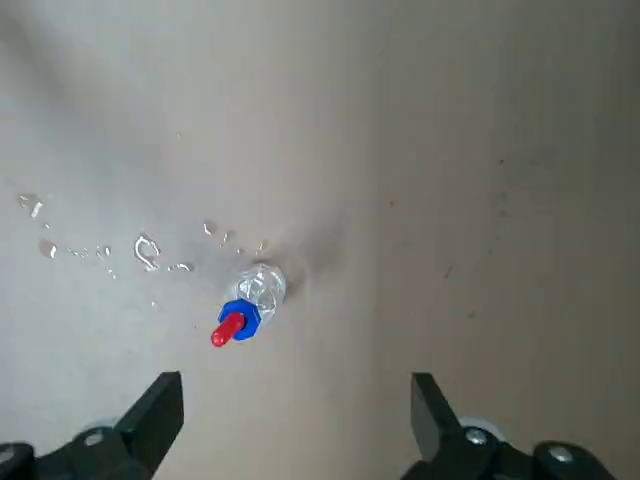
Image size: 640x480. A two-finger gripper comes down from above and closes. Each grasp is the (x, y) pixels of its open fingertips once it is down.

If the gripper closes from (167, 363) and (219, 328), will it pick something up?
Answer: No

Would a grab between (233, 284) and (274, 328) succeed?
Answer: No

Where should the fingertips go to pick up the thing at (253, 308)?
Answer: [[216, 299], [256, 342]]

